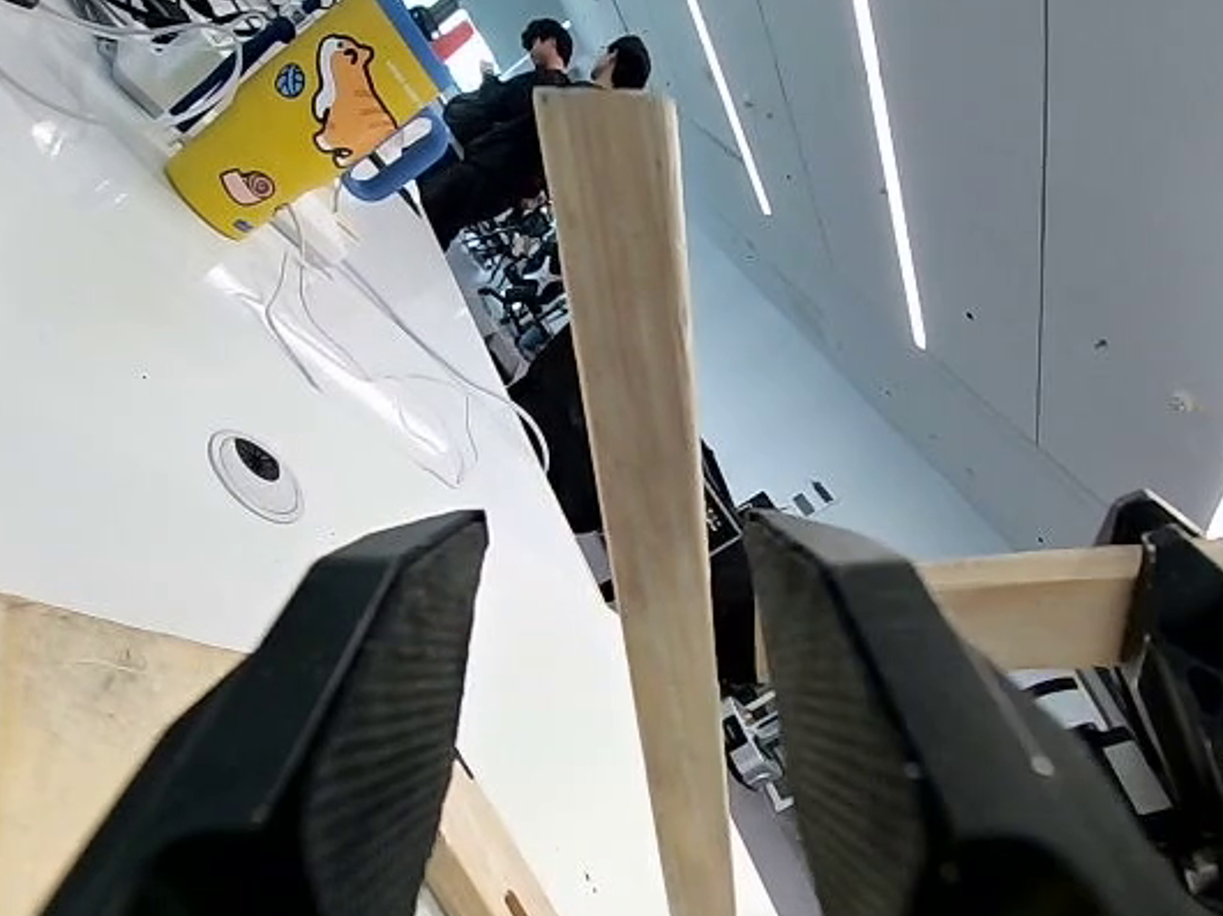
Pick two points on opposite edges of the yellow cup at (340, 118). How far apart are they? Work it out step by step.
Real size ≈ 20.9 cm
Edge pixels: (213, 226), (428, 44)
Size in the image = √((428 - 213)² + (226 - 44)²) = 282 px
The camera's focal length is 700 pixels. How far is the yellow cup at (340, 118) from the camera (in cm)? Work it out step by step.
Distance from the camera = focal length · real size / size in the image = 700 · 20.9 / 282 = 51.9 cm
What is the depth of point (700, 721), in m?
0.114
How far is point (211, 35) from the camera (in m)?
0.528
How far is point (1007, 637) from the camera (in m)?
0.143
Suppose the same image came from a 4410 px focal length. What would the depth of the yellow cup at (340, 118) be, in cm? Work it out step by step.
Distance from the camera = focal length · real size / size in the image = 4410 · 20.9 / 282 = 326.8 cm
